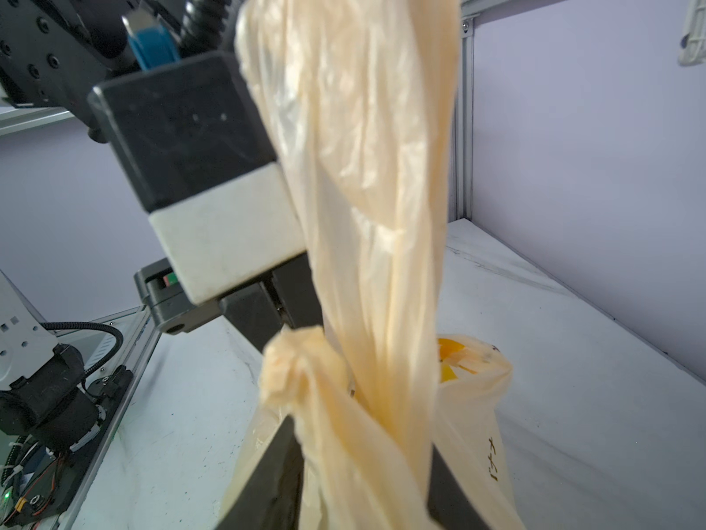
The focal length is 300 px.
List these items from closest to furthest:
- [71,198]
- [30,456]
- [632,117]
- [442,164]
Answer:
[442,164] → [632,117] → [30,456] → [71,198]

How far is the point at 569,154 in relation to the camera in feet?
1.40

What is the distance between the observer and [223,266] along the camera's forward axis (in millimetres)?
67

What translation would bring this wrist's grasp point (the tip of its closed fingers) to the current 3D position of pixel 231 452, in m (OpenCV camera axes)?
(-0.147, 0.168, 0.274)

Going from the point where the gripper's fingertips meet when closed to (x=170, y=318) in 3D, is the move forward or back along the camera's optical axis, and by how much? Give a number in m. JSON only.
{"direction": "forward", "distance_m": 0.028}

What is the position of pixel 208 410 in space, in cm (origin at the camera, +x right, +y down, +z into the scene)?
(-20.5, 19.3, 42.4)

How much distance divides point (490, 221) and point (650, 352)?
1.150ft

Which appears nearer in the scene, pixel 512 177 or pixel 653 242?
pixel 653 242

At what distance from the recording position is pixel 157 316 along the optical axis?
0.408 feet

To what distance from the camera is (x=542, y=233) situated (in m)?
0.52

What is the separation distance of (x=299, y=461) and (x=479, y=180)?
2.259 ft

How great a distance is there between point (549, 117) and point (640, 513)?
44.1cm

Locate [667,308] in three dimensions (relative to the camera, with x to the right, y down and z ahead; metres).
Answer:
(0.370, 0.047, 0.360)

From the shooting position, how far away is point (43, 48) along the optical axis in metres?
0.14

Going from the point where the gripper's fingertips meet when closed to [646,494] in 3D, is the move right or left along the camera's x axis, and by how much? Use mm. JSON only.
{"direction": "right", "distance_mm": 255}

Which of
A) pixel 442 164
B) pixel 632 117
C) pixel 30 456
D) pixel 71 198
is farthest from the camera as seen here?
pixel 71 198

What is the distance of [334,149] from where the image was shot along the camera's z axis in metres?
0.06

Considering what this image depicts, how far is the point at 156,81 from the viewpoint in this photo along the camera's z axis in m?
0.06

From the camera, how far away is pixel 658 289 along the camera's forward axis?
1.191 ft

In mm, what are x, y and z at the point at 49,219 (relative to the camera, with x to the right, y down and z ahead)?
(-601, -85, 570)

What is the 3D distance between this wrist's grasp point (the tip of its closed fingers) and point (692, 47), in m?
0.24

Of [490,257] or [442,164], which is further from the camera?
[490,257]

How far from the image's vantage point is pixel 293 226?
0.07 m

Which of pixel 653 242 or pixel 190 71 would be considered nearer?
pixel 190 71

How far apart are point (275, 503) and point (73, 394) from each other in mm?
509

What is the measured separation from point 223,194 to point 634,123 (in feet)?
1.52

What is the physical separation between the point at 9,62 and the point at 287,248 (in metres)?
0.21
